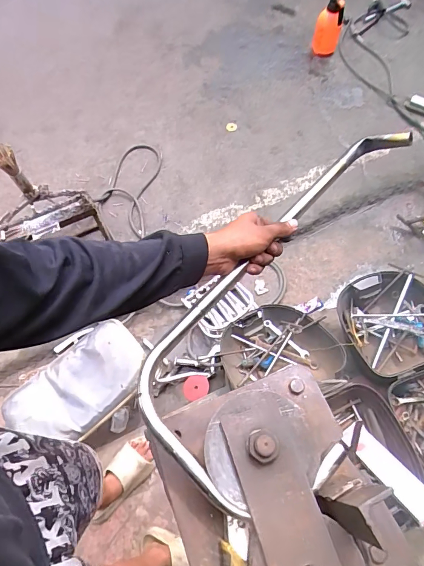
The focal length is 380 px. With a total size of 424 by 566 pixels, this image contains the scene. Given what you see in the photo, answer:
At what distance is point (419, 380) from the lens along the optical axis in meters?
1.277

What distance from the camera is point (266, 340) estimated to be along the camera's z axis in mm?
1460

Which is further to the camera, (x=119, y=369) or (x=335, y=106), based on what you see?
(x=335, y=106)

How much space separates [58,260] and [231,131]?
1806mm

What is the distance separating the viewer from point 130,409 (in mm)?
1525

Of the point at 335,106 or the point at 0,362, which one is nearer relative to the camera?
the point at 0,362

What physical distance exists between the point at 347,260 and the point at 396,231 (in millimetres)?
287

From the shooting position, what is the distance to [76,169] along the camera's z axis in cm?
191.4

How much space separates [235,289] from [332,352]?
1.501 feet

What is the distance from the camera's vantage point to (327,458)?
1.416 feet

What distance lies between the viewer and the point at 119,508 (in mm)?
1257

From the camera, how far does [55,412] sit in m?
1.261

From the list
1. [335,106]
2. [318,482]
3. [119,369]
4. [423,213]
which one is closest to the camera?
[318,482]

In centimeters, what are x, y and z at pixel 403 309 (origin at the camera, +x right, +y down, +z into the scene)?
(69.5, 9.5, 139.4)

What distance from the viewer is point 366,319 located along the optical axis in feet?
4.685

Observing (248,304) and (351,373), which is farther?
(248,304)

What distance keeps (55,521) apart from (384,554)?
40.5 centimetres

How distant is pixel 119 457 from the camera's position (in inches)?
50.39

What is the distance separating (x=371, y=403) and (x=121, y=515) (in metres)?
0.895

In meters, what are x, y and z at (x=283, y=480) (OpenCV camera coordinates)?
(0.075, 0.207, 0.404)

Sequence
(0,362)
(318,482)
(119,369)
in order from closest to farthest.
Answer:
(318,482), (119,369), (0,362)

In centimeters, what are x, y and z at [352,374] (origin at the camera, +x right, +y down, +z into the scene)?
(49.3, 32.2, 135.2)

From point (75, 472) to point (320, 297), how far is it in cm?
128.4
